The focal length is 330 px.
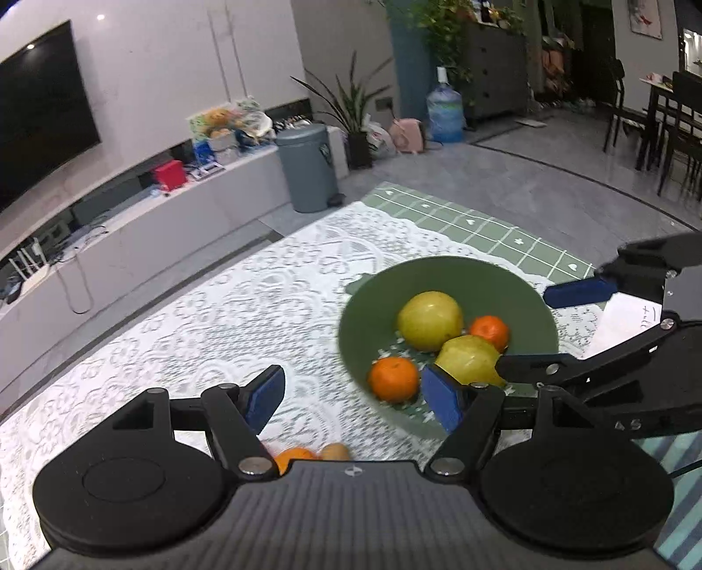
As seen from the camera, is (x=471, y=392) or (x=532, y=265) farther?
(x=532, y=265)

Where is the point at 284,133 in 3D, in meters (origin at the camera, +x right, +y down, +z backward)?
(-0.325, -0.751, -1.386)

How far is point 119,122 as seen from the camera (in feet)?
3.643

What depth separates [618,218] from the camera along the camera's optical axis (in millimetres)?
1226

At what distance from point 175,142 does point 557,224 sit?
1.888 meters

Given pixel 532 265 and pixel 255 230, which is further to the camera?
pixel 255 230

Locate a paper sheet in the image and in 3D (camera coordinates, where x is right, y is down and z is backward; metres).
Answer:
(632, 318), at (0.377, 0.034, -0.323)

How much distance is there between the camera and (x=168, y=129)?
4.286 ft

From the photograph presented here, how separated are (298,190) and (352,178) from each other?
450 millimetres

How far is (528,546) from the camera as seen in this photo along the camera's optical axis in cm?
3.5

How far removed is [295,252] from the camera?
21.35 inches

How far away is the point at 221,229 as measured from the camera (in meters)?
1.500

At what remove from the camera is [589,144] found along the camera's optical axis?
2.119 meters

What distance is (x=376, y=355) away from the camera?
34.2cm

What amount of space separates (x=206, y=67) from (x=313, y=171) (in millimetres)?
836

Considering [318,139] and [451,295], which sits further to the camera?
[318,139]

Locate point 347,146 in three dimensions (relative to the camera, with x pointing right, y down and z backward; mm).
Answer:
(-36, -877, -1822)

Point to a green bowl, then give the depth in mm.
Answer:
(518, 285), 301 mm

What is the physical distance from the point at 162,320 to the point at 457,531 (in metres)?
0.528

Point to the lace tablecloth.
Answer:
(220,316)
